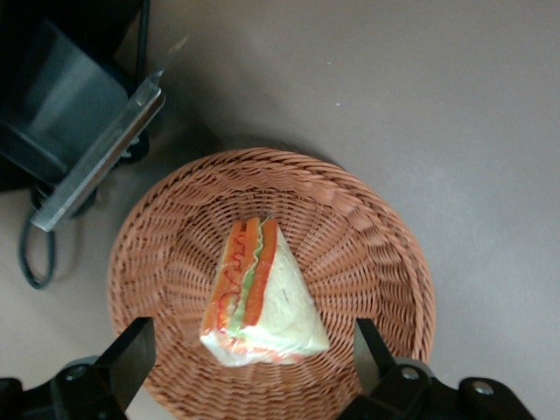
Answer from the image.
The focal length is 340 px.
[request] How much is the distance from the spot at pixel [152, 39] to the sandwich near [255, 297] (centimetres)? A rough figure will do.
[reply] Somewhere around 26 centimeters.
[request] What distance separates the spot at pixel [543, 281] from the spot at pixel [278, 373] (centimetres)? A rough figure will do.
[reply] ~27 centimeters
[request] Q: distance between the spot at pixel [151, 395] and the spot at pixel [49, 128] (centimetres)? A rough figure will do.
[reply] The distance is about 27 centimeters.
[request] How far is the spot at pixel [240, 38] to the spot at pixel [148, 368] (centimetres)? A rough figure will do.
[reply] approx 28 centimeters
[request] How far off is the sandwich near [255, 297] from whoever took this picture (centimetres)? A rough figure will do.
[reply] It's roughly 23 centimeters from the lens.
